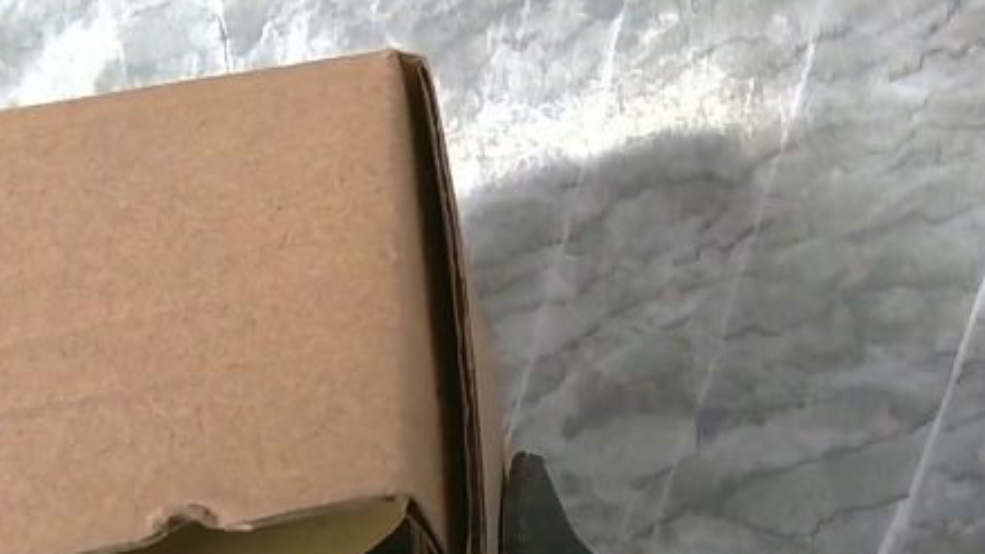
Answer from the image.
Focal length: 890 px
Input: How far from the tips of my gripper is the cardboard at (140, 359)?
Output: 82 mm
